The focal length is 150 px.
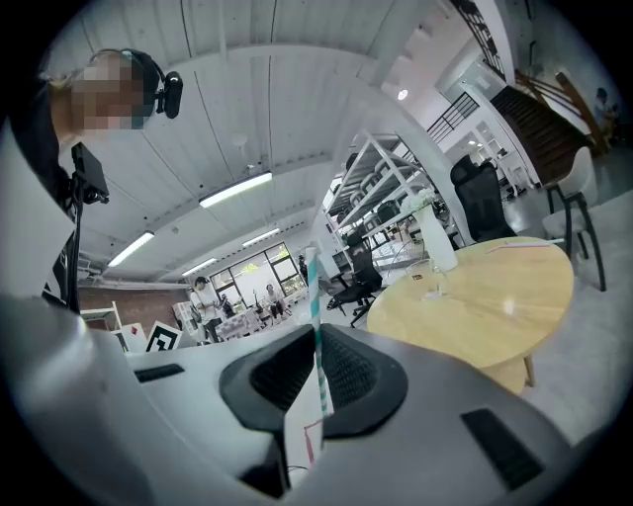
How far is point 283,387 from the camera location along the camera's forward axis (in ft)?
0.232

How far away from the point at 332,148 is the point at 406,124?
66.85 inches

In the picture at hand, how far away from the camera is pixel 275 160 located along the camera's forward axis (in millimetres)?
2319

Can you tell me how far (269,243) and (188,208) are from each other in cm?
282.1

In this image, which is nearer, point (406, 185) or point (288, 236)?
point (406, 185)

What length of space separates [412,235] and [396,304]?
4.753 feet

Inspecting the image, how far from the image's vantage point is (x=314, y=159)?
2682 millimetres

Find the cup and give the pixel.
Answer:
(437, 281)

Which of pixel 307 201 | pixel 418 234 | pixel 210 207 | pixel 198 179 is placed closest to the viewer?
pixel 418 234

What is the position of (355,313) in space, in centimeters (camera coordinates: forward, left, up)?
(212.9, -56.3, -93.9)

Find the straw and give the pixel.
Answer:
[313,288]

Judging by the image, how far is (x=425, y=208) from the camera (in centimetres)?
44.5

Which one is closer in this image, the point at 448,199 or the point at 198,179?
the point at 448,199

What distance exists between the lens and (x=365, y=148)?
1446 millimetres

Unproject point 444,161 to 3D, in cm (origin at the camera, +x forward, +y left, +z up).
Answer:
(114.7, -132.6, 94.9)

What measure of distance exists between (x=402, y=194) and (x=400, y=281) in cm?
127.2

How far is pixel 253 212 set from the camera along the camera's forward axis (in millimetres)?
3552

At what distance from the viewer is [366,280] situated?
1894 mm

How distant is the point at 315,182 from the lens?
11.795 feet
